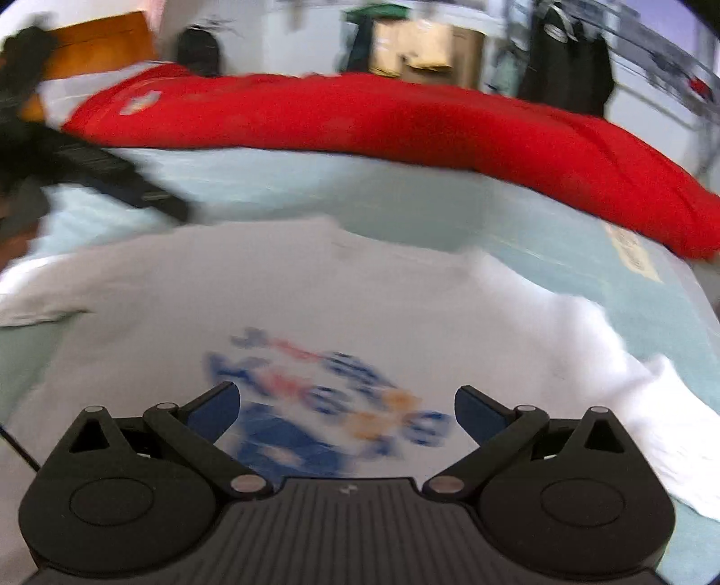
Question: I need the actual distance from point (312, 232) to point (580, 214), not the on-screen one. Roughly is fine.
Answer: ~40 cm

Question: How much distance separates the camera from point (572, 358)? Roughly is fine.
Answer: Depth: 20 cm.

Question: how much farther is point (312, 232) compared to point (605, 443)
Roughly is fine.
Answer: Point (312, 232) is farther by 23 cm.

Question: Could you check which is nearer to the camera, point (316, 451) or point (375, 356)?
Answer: The nearer one is point (316, 451).

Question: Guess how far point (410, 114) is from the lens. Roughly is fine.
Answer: Around 43 cm.

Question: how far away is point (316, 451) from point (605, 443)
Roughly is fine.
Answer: Roughly 13 cm in a straight line.

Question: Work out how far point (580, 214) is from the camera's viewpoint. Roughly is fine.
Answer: The camera is 40 cm from point (580, 214).

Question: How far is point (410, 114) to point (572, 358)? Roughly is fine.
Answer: Somewhere around 41 cm.

